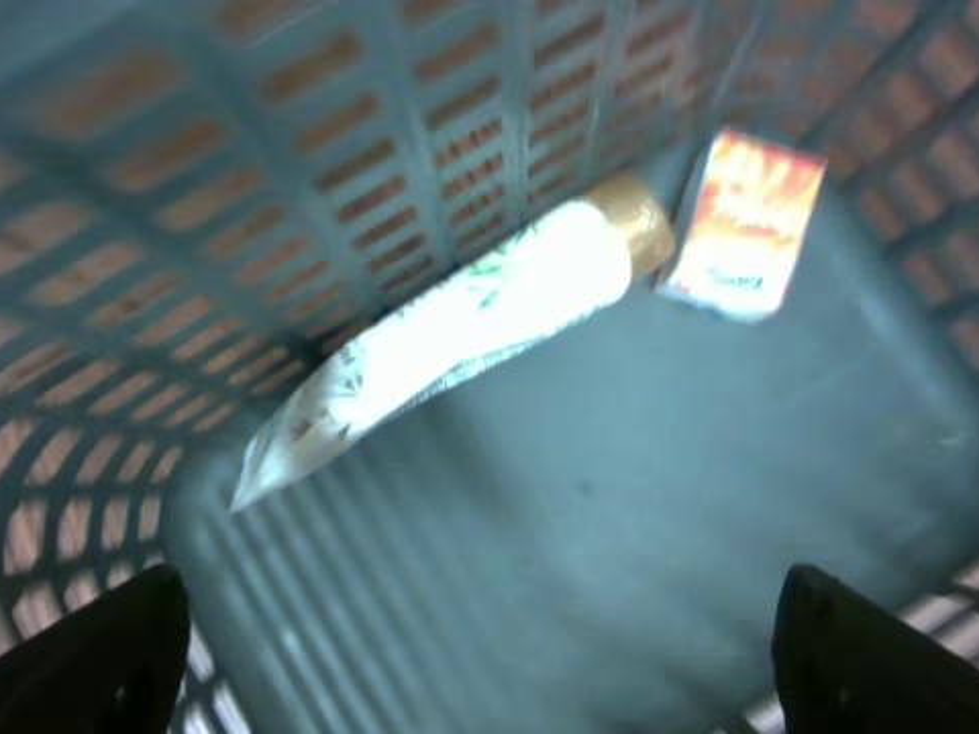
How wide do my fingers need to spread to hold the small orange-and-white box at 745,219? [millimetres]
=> 55 mm
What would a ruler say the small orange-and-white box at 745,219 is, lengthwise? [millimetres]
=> 82 mm
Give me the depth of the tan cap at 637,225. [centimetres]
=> 28.6 cm
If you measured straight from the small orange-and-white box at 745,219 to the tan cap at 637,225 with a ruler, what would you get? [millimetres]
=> 52 mm
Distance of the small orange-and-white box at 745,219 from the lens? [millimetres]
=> 296 mm
